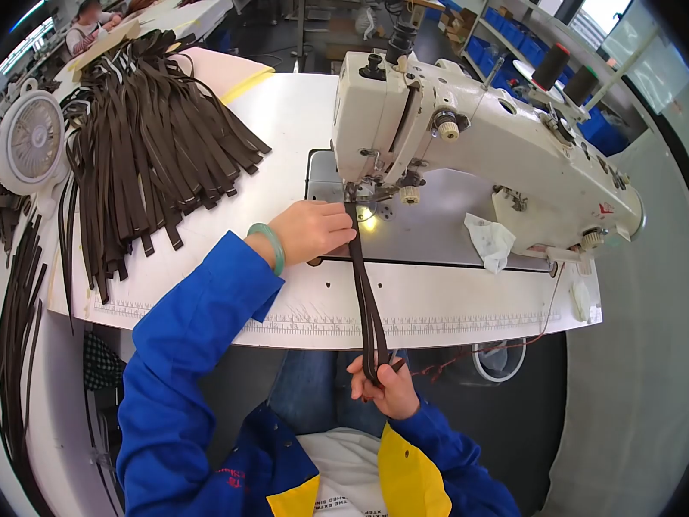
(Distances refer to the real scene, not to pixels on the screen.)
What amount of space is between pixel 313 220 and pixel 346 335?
146 mm

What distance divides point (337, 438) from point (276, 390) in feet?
0.547

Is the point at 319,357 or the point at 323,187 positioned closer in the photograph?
the point at 323,187

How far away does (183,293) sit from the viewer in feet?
0.809

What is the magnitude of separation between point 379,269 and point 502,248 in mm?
220

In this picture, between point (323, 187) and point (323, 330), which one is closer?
point (323, 330)

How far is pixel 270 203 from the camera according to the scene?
35.4cm

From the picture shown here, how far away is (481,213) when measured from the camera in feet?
1.364

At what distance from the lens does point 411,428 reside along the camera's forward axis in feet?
0.972

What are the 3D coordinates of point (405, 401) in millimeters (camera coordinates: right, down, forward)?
(76, 175, 284)

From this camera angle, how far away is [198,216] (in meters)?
0.332

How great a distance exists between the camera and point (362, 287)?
12.94 inches

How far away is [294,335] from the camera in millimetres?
307

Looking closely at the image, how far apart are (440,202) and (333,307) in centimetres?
23.7

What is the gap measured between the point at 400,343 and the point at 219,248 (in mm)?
252

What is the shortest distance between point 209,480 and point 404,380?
0.826 ft

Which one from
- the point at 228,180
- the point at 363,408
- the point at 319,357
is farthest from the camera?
the point at 319,357

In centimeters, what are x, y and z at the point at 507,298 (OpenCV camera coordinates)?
(26.2, 6.1, 36.3)

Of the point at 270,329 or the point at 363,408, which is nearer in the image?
the point at 270,329

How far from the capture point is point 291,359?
1.643 ft

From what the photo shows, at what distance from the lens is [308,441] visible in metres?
0.353

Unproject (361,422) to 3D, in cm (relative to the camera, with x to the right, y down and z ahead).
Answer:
(3.4, 31.4, 43.7)

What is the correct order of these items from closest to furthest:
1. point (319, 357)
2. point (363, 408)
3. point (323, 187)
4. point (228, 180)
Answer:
point (228, 180) < point (323, 187) < point (363, 408) < point (319, 357)
